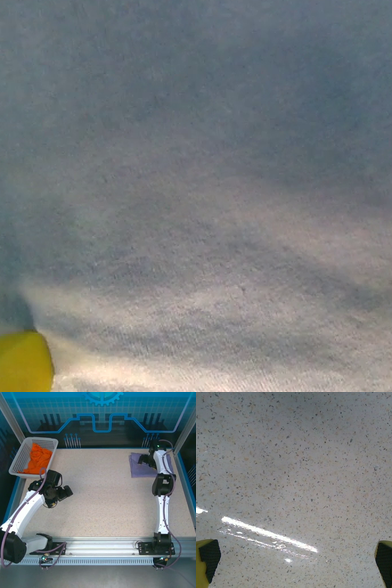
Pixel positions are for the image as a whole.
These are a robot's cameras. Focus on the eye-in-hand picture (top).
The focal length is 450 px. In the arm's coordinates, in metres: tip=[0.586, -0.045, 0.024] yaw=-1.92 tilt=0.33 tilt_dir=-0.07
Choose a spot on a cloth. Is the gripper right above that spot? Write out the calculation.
Cloth: pixel (261, 195)
Going straight down, the gripper lands at: (272, 336)
Offset right in the image ≈ -0.001 m
Offset up in the image ≈ 0.033 m
Image right, in the arm's axes = (cos(yaw), sin(yaw)) = (cos(-1.92), sin(-1.92)) = (-0.342, -0.940)
Image up, in the arm's axes = (-sin(yaw), cos(yaw)) = (0.940, -0.342)
Move = offset right × image right + offset up × image up = -0.001 × (-0.342, -0.940) + 0.033 × (0.940, -0.342) = (0.031, -0.010) m
Goal = tip + move = (0.586, -0.045) + (0.031, -0.010) = (0.617, -0.055) m
Distance to move = √(0.031² + (-0.010)²) = 0.033 m
Lined up (within 0.02 m)? 0.033 ≥ 0.02, so no
